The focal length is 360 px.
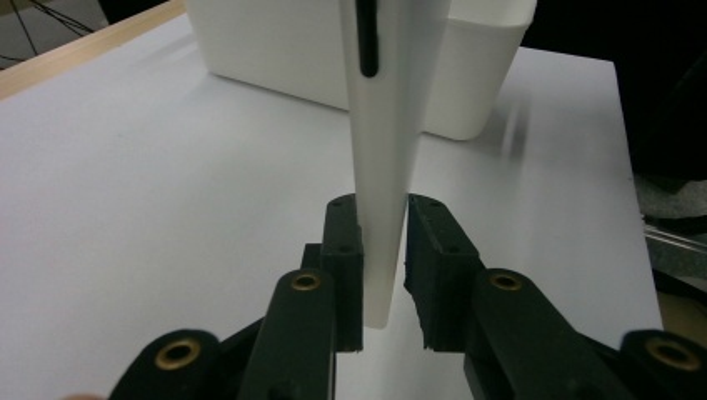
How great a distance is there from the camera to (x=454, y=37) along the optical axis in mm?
231

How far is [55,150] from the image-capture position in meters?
0.27

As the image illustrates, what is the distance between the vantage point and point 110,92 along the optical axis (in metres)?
0.33

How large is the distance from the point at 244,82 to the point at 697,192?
1625 mm

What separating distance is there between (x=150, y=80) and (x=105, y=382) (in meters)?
0.28

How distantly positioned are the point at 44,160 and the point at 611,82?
527mm

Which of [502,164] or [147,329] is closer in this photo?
[147,329]

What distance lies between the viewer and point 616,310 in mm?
197

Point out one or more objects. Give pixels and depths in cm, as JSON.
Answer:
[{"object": "panel", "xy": [384, 167], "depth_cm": 7.7}, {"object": "white bin", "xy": [467, 75], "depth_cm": 24.6}]

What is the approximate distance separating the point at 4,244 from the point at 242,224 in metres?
0.14

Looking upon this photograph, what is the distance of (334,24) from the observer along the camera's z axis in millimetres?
256

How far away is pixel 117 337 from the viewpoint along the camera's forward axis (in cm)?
17.7

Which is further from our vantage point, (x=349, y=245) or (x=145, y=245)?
(x=145, y=245)

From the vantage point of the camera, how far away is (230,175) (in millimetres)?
259

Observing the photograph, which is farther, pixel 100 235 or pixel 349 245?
pixel 100 235

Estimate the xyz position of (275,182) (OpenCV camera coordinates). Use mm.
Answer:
(-55, -13, 256)

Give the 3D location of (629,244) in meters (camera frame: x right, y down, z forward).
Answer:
(0.177, 0.028, 0.231)

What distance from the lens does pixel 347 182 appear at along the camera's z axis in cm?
25.9
